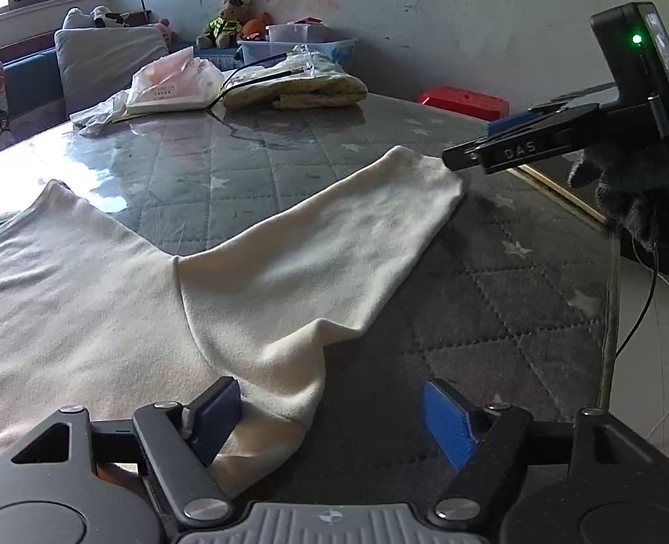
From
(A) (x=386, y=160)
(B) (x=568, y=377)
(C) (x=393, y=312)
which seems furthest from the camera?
(A) (x=386, y=160)

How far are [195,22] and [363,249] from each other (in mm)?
2302

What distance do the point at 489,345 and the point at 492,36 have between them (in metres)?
1.54

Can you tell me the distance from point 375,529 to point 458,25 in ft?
5.59

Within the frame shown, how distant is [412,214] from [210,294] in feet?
0.49

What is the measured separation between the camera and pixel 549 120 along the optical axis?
23.1 cm

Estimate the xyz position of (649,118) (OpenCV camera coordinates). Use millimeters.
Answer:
(174, -86, 181)

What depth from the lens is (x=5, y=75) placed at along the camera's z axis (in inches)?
50.27

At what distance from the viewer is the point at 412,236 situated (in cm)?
27.0

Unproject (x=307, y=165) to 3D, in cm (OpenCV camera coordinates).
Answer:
(-2.4, -9.3, 37.1)

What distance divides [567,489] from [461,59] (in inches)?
66.63

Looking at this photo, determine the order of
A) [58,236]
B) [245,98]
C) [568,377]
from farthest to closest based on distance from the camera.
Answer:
[245,98]
[58,236]
[568,377]

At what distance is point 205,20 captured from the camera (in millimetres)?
1935

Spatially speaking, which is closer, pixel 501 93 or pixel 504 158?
pixel 504 158

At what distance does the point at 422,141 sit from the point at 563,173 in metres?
0.15

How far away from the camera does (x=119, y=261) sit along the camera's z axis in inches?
9.59

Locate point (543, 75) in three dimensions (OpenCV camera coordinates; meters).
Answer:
(0.752, -0.716, 1.318)

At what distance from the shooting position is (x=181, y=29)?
2.03 meters

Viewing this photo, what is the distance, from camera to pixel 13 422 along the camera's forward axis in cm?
14.9

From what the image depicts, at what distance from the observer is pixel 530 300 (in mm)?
235

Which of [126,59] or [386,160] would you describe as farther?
[126,59]

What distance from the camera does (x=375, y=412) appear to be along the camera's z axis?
17.3cm

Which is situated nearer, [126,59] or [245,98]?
[245,98]
